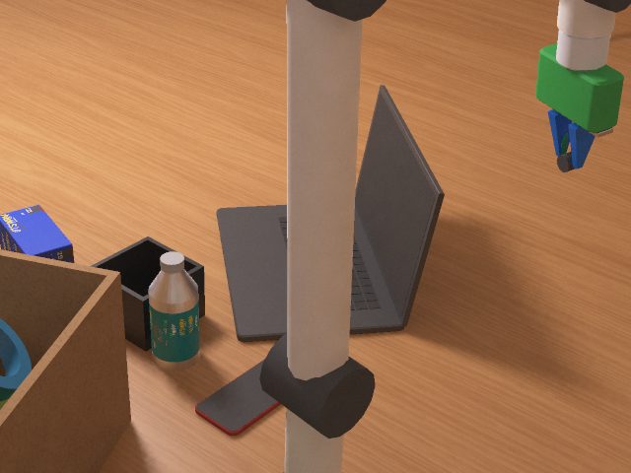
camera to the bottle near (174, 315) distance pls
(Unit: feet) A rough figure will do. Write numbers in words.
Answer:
four feet
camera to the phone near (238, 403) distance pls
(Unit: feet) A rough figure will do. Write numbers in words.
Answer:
four feet
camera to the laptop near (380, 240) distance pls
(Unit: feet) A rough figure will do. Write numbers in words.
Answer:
five feet
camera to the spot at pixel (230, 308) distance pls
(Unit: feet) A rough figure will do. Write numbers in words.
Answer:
five feet
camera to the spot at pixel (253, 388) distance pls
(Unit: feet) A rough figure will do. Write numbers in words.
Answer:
four feet
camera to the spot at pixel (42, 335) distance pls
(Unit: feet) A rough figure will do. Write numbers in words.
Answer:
four feet
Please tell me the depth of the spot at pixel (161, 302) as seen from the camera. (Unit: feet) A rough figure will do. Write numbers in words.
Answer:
four feet
